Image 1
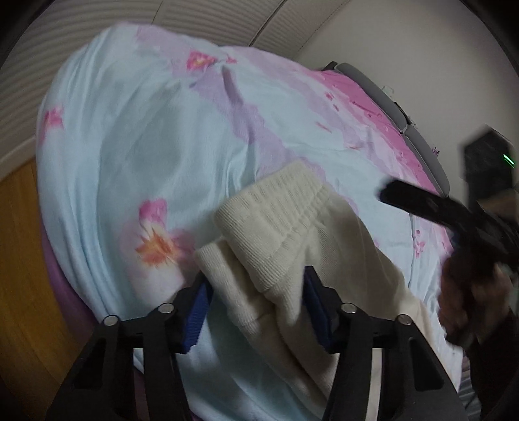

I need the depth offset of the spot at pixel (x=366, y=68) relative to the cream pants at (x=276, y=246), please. 51.1 in
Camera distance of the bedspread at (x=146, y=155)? 5.1 in
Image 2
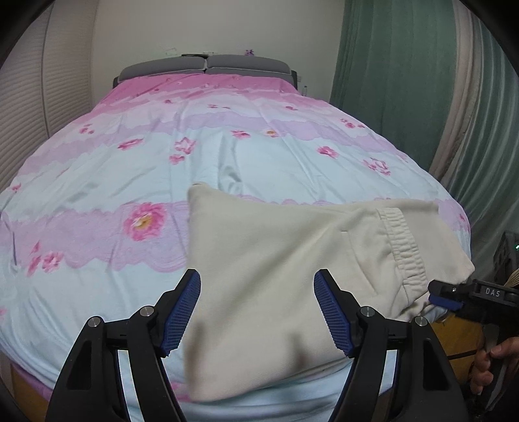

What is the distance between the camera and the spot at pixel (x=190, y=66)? 55.0 in
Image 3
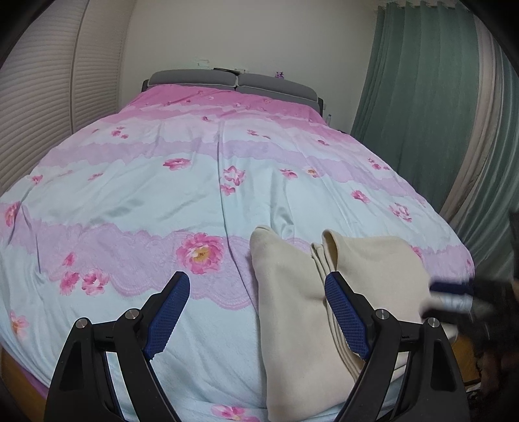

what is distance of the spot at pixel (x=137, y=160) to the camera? 17.5 in
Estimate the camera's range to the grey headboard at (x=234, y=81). 63.5 in
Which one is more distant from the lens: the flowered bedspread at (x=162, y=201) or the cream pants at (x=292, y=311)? the flowered bedspread
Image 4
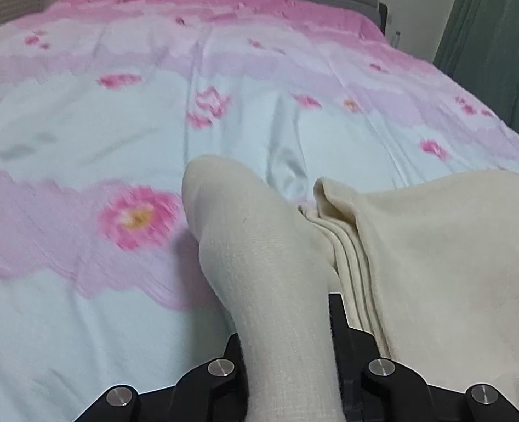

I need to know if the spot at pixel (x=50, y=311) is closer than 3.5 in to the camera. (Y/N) N
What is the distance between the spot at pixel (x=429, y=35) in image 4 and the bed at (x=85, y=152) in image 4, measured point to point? 103.4 in
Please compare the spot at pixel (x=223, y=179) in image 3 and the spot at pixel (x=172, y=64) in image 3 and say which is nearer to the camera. the spot at pixel (x=223, y=179) in image 3
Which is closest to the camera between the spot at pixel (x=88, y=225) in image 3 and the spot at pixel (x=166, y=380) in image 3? the spot at pixel (x=166, y=380) in image 3
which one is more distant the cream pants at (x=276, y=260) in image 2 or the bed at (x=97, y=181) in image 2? the bed
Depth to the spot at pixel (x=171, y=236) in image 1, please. 4.4 in
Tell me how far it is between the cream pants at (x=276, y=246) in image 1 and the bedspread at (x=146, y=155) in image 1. 4.5 in
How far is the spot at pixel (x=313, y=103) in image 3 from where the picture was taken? 70.9 in
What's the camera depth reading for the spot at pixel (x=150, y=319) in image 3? 2.7 in
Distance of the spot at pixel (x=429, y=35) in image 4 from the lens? 82.4 in
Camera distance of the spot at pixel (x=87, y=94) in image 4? 15.3 in
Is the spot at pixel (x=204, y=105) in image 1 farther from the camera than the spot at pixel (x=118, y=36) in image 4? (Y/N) N
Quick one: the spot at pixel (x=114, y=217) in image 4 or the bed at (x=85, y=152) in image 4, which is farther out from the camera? the bed at (x=85, y=152) in image 4
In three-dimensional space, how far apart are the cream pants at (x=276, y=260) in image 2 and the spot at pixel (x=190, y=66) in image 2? 78.9 in
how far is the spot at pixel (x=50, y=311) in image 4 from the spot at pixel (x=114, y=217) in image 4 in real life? 4.3 in
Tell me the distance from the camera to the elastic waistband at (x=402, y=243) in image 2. 8.9 in
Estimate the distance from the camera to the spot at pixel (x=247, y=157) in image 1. 7.7 in
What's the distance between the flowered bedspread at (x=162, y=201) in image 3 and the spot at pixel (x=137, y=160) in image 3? 8.1 in
